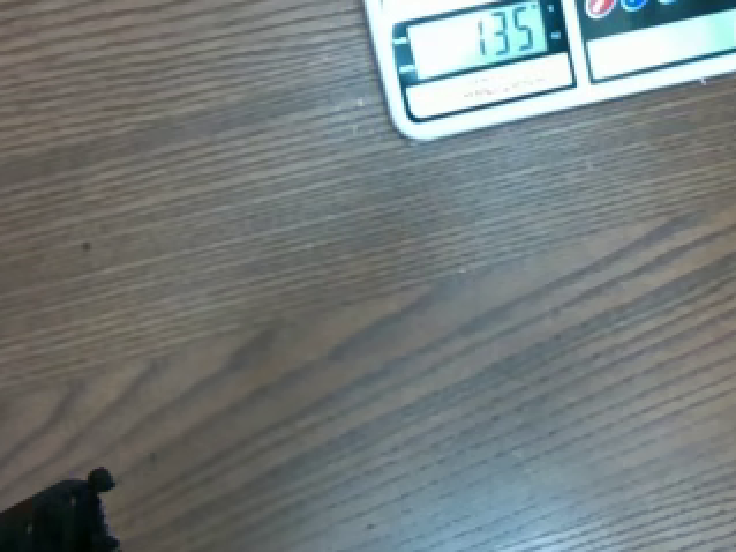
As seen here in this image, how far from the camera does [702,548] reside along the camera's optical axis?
322mm

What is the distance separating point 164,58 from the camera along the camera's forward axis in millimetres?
310

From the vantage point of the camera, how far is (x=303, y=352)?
32.1cm

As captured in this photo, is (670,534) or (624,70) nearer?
(624,70)

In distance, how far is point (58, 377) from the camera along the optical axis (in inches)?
12.86

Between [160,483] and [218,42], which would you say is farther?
[160,483]

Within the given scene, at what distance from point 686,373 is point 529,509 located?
0.09 metres

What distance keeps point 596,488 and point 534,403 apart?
0.05 meters

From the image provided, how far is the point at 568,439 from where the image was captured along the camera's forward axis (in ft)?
1.05

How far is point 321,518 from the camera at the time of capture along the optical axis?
328 mm

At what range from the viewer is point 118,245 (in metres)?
0.32

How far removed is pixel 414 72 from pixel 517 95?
0.04 m

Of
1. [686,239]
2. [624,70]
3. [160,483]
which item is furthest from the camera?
[160,483]

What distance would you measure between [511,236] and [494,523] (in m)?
0.12

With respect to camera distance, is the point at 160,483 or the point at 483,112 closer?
the point at 483,112

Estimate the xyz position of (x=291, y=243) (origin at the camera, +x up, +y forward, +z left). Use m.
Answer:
(0.013, 0.316, 0.030)

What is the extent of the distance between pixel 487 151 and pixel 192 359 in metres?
0.15

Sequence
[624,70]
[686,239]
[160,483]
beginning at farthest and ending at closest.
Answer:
[160,483] → [686,239] → [624,70]

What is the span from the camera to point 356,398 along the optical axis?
0.32m

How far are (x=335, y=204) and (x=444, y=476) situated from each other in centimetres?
12.5

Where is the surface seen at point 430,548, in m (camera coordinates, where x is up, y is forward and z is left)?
(-0.118, 0.328, -0.028)

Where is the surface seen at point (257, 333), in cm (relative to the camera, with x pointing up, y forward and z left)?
(-2.4, 32.1, 4.4)

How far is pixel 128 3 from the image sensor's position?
0.31m
